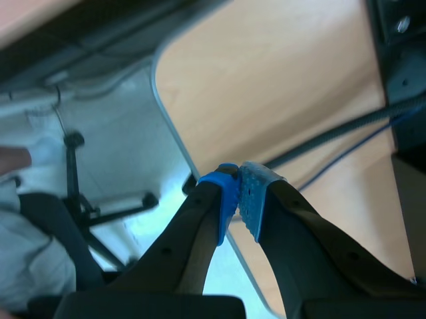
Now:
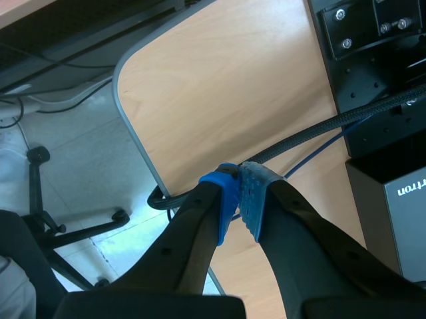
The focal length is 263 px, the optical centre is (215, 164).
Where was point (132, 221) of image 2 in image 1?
[160, 204]
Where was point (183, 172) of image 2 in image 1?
[218, 162]
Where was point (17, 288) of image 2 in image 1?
[59, 263]
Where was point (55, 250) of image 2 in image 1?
[89, 230]
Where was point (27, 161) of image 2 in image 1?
[64, 146]
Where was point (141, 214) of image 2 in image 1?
[170, 198]
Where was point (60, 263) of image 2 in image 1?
[94, 242]
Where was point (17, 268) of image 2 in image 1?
[59, 245]
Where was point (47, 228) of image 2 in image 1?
[83, 209]
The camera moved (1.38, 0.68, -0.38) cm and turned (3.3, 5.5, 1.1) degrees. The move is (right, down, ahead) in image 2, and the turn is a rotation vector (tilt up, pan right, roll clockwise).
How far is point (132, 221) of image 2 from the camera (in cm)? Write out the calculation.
Match in image 1: (160, 204)
Lens distortion: small
Without the rotation = (160, 204) rotated by (-3.3, -5.5, -1.1) degrees = (133, 222)
Disparity in x = 133 - 132 = 1 px, too small to triangulate
Depth by eye ≈ 123.5 cm
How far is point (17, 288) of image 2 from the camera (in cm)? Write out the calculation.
Match in image 1: (59, 263)
Lens distortion: small
Without the rotation = (59, 263) rotated by (-3.3, -5.5, -1.1) degrees = (20, 292)
Disparity in y = 292 - 288 = 4 px, too small to triangulate
Depth by eye ≈ 66.9 cm
